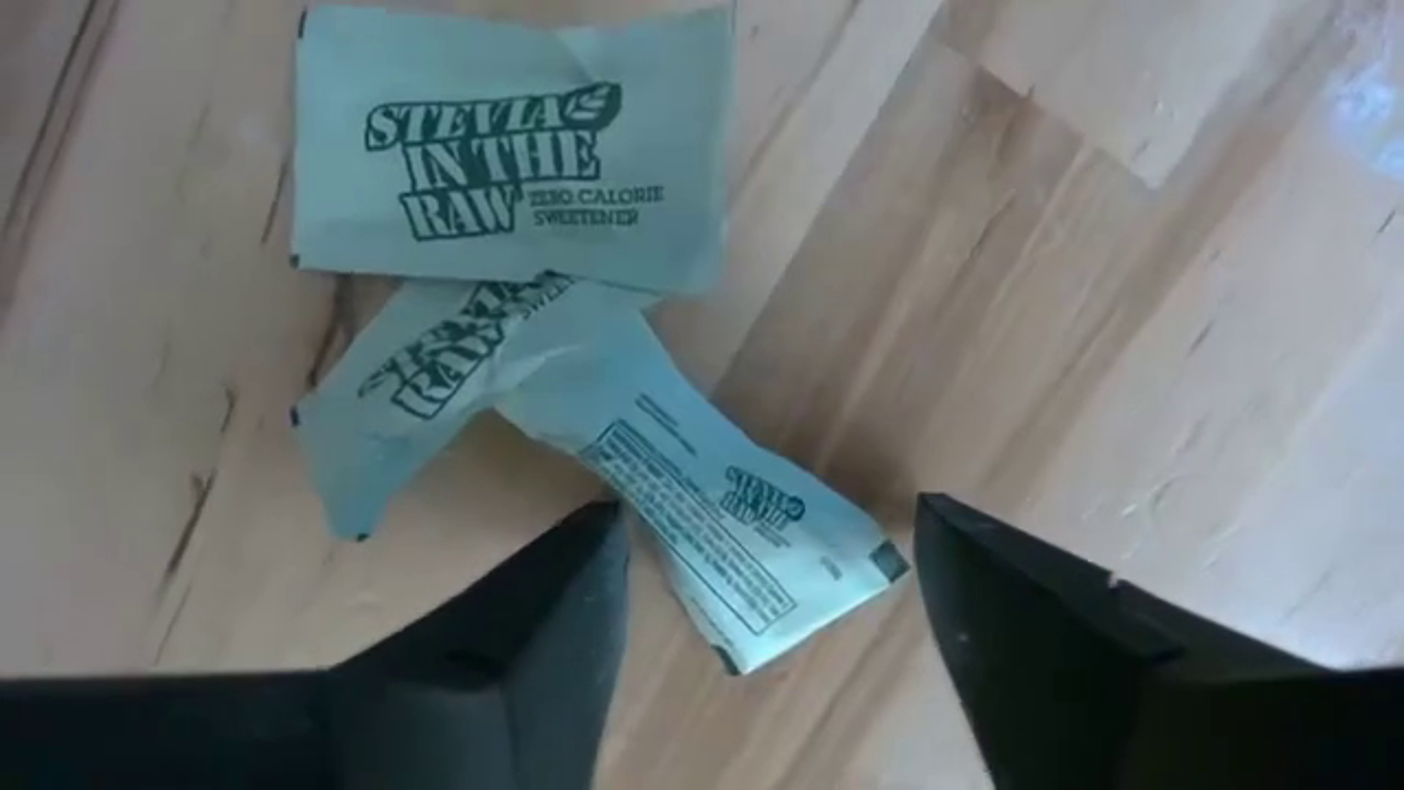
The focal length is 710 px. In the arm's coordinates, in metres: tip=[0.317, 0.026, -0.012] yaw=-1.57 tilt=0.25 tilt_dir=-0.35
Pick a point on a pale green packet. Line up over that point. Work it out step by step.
Pale green packet: pixel (777, 556)
Where the gripper would land: (781, 517)
Offset right in the image ≈ -0.002 m
Offset up in the image ≈ -0.003 m
Image right, in the arm's axes = (cos(yaw), sin(yaw)) = (cos(-1.57), sin(-1.57)) = (0.001, -1.000)
Image up, in the arm's axes = (-sin(yaw), cos(yaw)) = (1.000, 0.001)
Move = offset right * image right + offset up * image up = -0.002 * (0.001, -1.000) + (-0.003) * (1.000, 0.001) = (-0.003, 0.002) m
New position = tip + move = (0.317, 0.026) + (-0.003, 0.002) = (0.314, 0.028) m
Distance to move = sqrt((-0.003)^2 + 0.002^2) = 0.004 m
Lined up already (within 0.02 m)? 0.004 < 0.02, so yes
